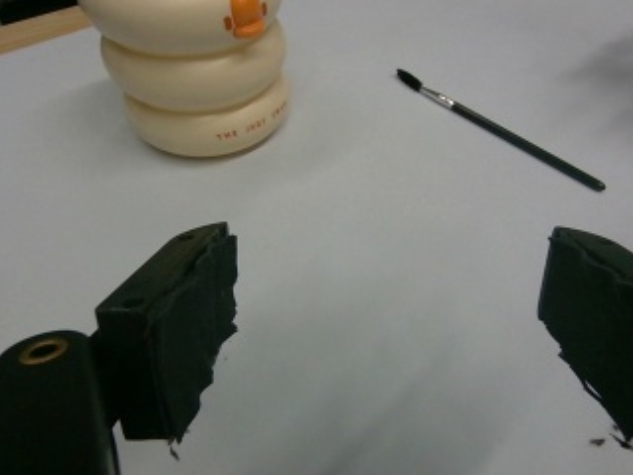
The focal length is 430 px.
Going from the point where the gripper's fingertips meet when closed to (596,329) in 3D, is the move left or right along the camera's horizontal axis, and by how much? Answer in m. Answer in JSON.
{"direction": "right", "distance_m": 0.034}

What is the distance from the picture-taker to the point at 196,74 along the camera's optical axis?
22.4 cm

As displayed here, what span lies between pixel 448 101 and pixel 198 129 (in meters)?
0.18

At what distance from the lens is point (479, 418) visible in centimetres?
17.3

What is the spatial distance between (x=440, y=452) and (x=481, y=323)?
0.06 metres

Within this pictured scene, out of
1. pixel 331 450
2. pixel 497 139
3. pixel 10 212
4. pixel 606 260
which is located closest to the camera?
pixel 606 260

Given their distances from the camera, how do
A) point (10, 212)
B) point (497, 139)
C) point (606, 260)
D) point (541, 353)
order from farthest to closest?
point (497, 139)
point (10, 212)
point (541, 353)
point (606, 260)

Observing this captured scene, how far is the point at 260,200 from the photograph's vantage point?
0.820 ft

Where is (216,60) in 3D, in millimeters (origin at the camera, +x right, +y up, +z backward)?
(-51, 90, -223)

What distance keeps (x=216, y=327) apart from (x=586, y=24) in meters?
0.46

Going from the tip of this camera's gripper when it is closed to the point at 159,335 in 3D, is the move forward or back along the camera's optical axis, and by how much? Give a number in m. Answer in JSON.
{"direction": "back", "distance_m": 0.045}

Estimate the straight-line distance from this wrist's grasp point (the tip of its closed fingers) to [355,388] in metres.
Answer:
0.09

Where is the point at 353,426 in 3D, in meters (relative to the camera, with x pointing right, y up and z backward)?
(0.015, -0.076, -0.172)

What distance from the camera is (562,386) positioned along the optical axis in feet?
0.59

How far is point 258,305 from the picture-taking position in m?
0.21

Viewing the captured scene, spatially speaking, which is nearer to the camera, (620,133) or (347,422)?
(347,422)

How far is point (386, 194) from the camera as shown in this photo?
0.826 feet

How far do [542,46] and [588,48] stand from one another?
40 millimetres

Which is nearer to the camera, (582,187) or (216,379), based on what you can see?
(216,379)

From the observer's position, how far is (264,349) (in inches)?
7.62

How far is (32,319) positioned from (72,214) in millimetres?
64

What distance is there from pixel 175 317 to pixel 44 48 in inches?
15.02

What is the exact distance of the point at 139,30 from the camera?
206 millimetres

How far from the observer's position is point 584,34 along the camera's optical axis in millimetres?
375

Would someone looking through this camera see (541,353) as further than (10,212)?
No

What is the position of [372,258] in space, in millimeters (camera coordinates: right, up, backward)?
(30, -11, -224)

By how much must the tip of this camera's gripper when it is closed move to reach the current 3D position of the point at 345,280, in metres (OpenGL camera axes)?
(-0.003, -0.014, -0.103)
